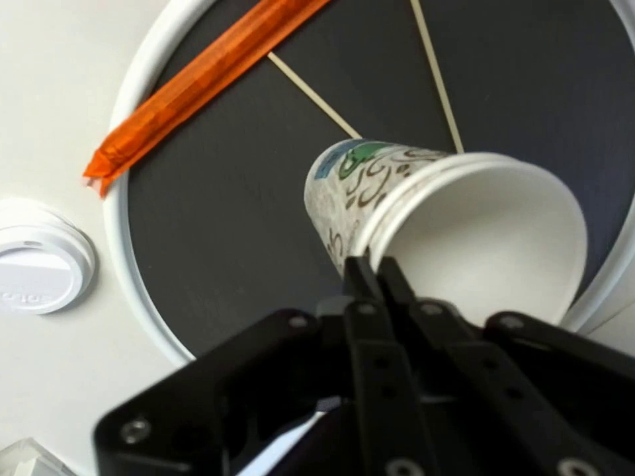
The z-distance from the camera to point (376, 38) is 333 mm.
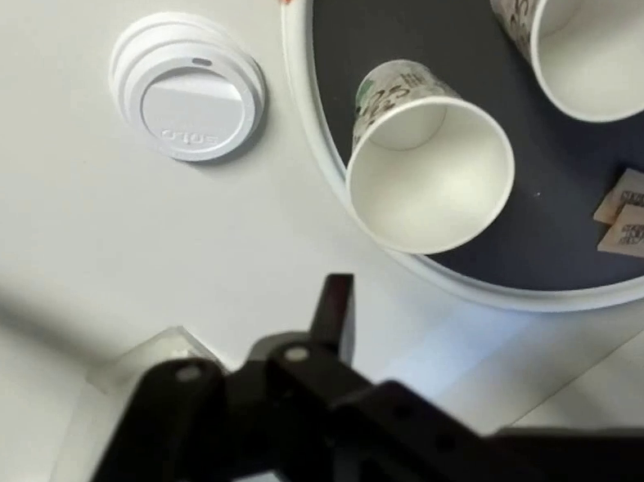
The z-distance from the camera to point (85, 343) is 526 mm.
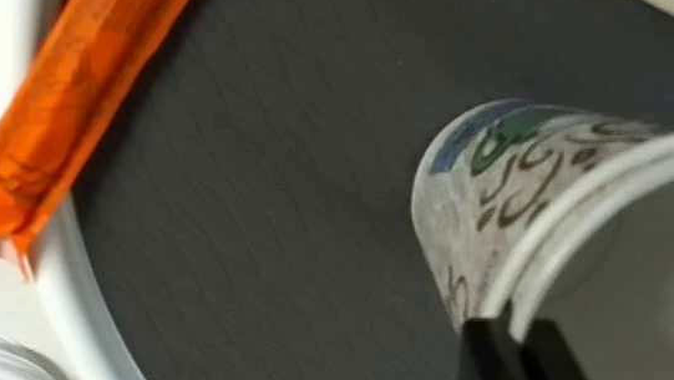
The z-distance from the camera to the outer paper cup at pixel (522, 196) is 183 mm.
